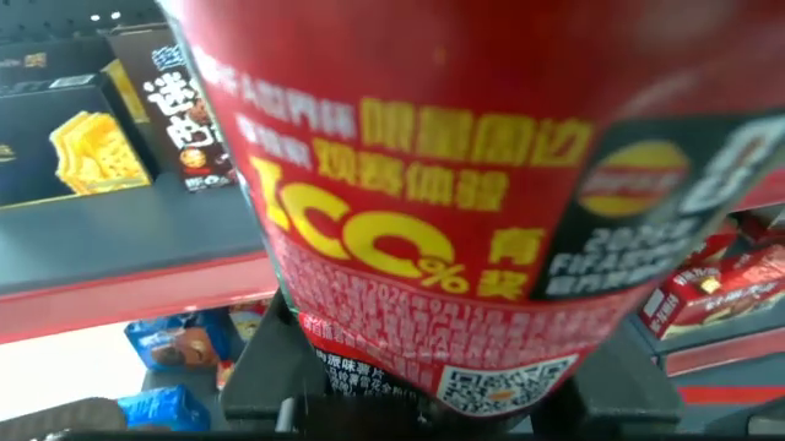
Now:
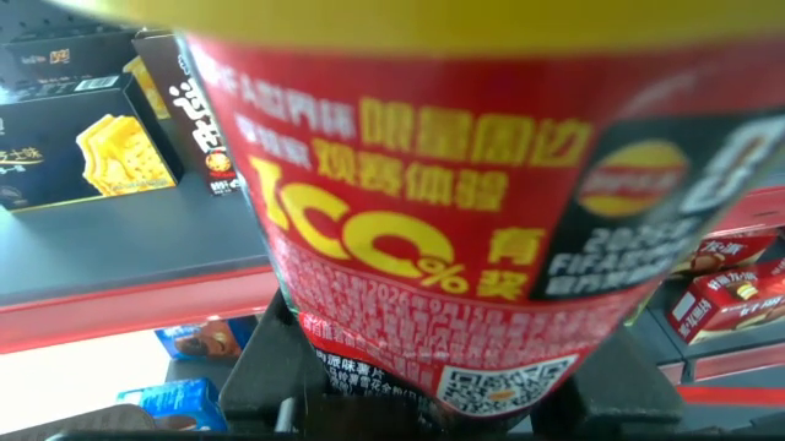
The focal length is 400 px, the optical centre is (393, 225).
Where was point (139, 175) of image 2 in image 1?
[113, 173]
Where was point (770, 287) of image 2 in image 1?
[732, 281]
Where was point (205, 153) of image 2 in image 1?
[179, 149]
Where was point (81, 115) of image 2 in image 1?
[55, 112]
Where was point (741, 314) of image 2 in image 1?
[707, 308]
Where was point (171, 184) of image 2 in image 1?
[145, 182]
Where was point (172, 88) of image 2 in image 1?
[146, 84]
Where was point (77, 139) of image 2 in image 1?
[51, 136]
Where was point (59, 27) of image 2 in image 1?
[34, 32]
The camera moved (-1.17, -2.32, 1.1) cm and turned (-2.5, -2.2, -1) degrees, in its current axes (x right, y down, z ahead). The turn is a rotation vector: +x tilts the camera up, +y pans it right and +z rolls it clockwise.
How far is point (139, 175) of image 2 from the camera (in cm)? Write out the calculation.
Same point in image 1: (113, 173)
Lens distortion: small
Without the rotation = (113, 173) rotated by (2.5, 2.2, 1) degrees = (135, 152)
Shift in y = 152 - 175 = -23 px
Pixels from centre = 152 - 225 = -73 px
Depth = (focal length × move down - pixels from centre × move ahead) / shift = (400 × (-2.32) - (-73) × 1.1) / (-23) = (-928 - (-80.3)) / (-23) = -847.7 / (-23) = 36.9 cm
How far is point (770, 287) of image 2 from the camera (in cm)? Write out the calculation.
Same point in image 1: (732, 281)
Lens distortion: small
Without the rotation = (732, 281) rotated by (2.5, 2.2, 1) degrees = (756, 271)
Shift in y = 271 - 287 = -16 px
Pixels from centre = 271 - 225 = 46 px
Depth = (focal length × move down - pixels from centre × move ahead) / shift = (400 × (-2.32) - 46 × 1.1) / (-16) = (-928 - 50.6) / (-16) = -978.6 / (-16) = 61.2 cm
